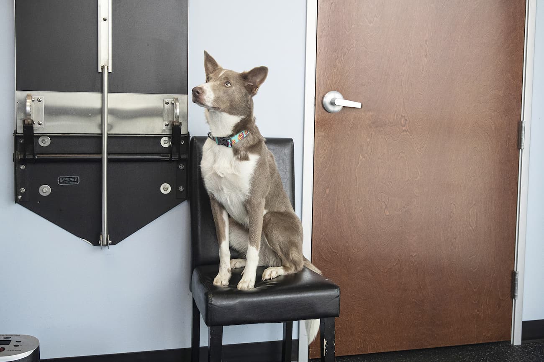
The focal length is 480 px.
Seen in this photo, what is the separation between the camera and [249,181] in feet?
5.57

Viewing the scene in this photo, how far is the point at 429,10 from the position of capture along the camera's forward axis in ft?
7.47

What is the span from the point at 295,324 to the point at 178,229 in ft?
2.33

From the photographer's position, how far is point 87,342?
2.06m

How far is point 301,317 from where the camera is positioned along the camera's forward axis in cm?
165

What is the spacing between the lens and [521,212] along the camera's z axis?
2480 mm

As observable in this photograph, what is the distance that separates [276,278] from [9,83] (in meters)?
1.30

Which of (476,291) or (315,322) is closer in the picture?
(315,322)

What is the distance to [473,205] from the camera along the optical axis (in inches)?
95.7

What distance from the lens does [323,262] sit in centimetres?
227

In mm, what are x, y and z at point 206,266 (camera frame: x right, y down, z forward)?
(-268, 346, 1940)

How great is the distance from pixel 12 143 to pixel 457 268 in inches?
84.2

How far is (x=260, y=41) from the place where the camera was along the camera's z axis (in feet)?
6.95

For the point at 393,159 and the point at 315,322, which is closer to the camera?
the point at 315,322

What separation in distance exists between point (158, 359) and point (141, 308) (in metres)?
0.25

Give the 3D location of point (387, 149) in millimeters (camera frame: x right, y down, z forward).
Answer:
(555, -152, 2301)

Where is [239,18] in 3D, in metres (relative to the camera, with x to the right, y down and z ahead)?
(-0.14, -0.71, 2.09)

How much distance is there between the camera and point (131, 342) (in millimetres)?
2105

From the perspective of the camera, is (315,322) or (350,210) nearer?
(315,322)

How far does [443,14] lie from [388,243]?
114 centimetres

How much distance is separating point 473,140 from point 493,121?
148mm
